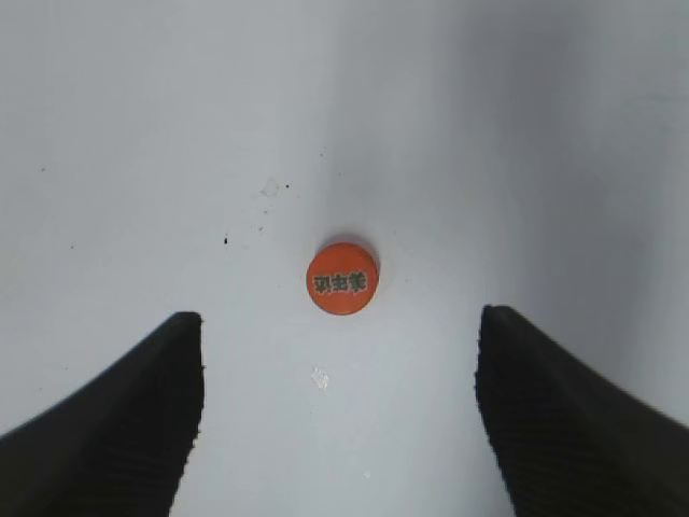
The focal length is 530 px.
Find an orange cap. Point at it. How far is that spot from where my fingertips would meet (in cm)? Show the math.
Where the fingertips would meet: at (341, 350), depth ~ 12.1 cm
Orange cap: at (342, 271), depth ~ 21.2 cm
Forward = object depth - fingertip depth = 21.2 - 12.1 = 9.1 cm
Right of the fingertips ~ -0.1 cm
Down from the fingertips ~ -1.2 cm
Straight-line distance = sqrt(forward**2 + right**2 + down**2) = sqrt(9.1**2 + (-0.1)**2 + (-1.2)**2) = 9.2 cm
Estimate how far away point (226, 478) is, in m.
0.25
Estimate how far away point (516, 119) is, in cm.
20.4
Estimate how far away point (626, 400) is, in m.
0.08
